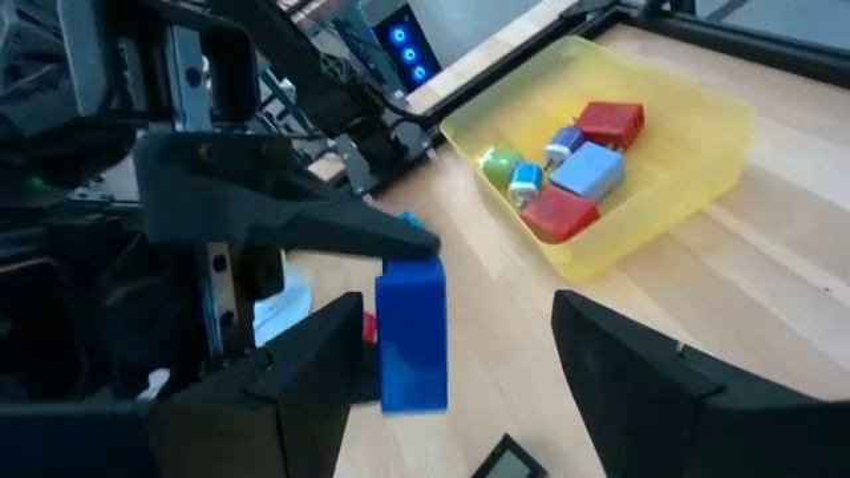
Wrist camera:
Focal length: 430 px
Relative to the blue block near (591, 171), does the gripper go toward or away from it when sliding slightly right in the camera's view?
toward
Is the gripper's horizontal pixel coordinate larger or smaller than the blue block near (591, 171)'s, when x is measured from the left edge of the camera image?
smaller
